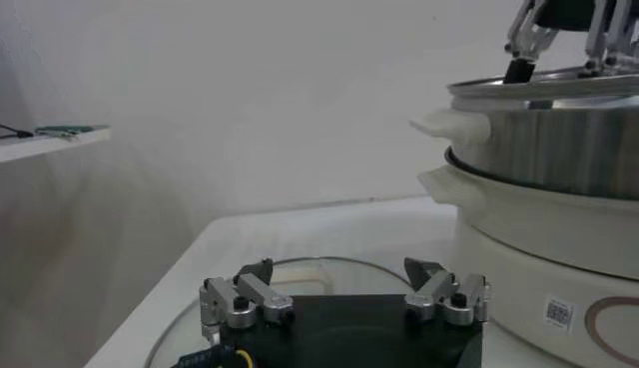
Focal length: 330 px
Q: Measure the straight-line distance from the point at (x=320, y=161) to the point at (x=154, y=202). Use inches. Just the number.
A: 15.0
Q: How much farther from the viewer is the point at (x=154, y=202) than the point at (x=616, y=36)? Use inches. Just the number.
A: 19.1
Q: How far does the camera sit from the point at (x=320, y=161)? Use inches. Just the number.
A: 26.3
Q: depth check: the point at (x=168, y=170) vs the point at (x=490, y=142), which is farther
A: point at (x=168, y=170)
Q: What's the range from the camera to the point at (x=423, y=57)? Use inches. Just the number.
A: 23.4
